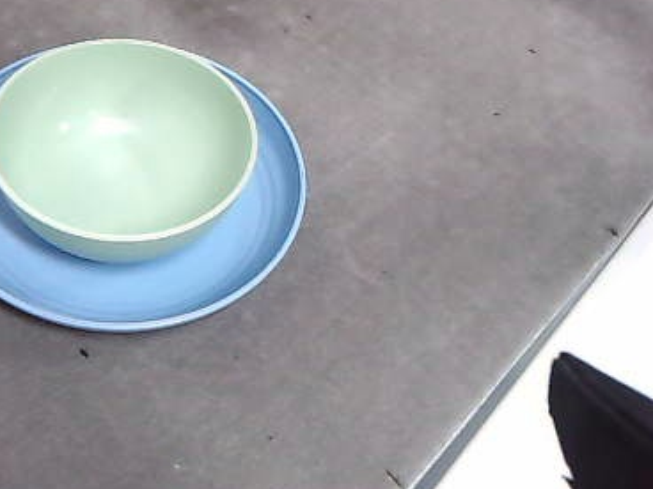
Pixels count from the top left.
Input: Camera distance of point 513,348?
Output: It's 44.8 centimeters away.
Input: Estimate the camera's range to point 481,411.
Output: Roughly 42.4 centimeters from the viewpoint.
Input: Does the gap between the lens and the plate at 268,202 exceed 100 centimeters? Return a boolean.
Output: false
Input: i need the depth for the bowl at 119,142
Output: Depth: 45.8 centimeters.
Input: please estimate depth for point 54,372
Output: 38.2 centimeters, roughly.
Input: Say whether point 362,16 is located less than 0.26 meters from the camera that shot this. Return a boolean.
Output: false
